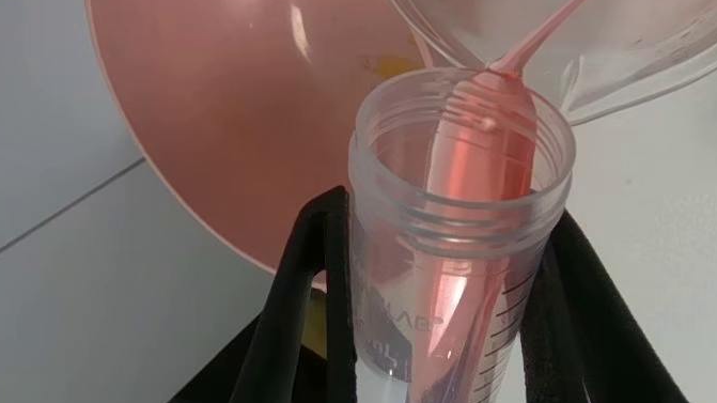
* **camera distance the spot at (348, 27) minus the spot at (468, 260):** 177 mm.
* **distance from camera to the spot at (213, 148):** 292 mm.
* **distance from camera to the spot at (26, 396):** 495 mm.
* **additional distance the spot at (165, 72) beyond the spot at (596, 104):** 38 mm.
